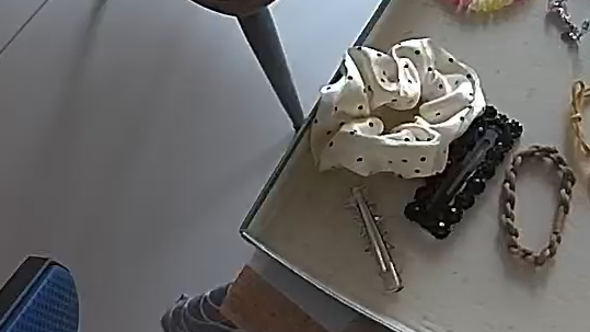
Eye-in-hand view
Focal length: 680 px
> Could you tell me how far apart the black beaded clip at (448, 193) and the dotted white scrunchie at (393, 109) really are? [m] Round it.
0.05 meters
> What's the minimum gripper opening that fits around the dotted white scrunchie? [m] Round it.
0.07 meters
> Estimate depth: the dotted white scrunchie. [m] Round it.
0.36 meters
